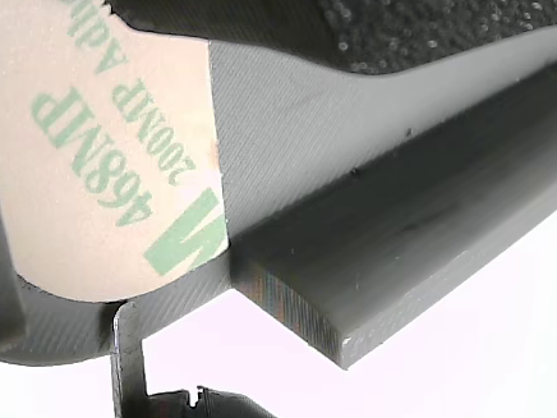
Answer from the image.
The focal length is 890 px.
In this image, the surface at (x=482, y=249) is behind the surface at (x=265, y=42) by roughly 5.7 cm.
